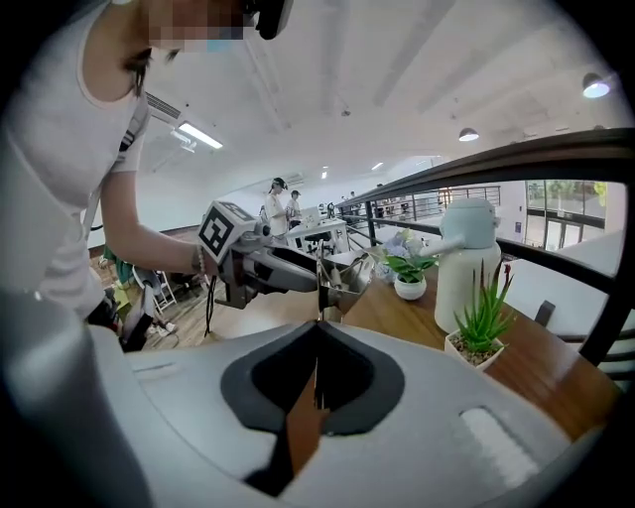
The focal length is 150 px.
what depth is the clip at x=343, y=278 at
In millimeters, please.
Roughly 128 mm.
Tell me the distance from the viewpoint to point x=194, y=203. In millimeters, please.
3474 mm, roughly.
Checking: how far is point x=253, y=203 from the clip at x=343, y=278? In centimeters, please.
I get 508.8 cm.
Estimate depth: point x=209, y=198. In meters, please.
Point x=209, y=198 sits about 3.935 m away.
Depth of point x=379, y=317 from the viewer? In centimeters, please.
24.4 cm from the camera.
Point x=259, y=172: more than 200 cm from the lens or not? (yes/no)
Yes.
